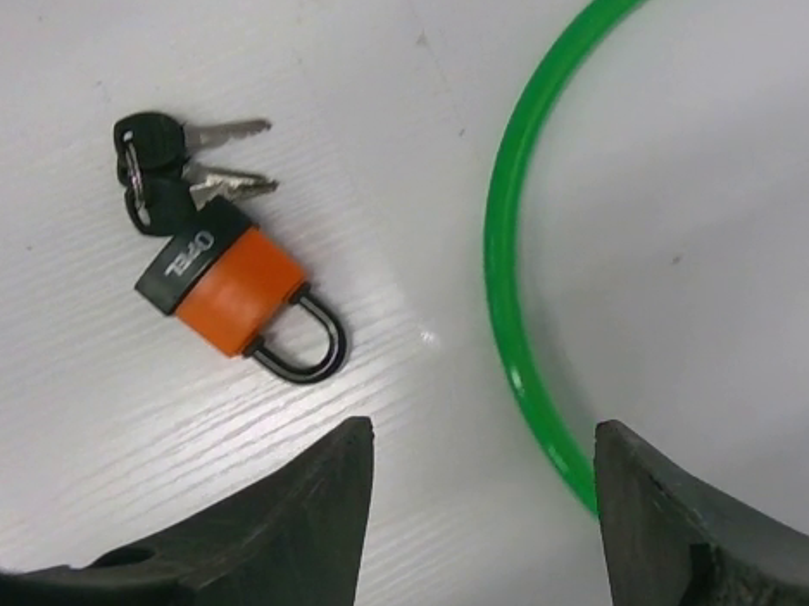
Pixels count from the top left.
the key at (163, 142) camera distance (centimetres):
24
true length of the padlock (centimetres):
7
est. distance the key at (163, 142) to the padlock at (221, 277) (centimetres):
6
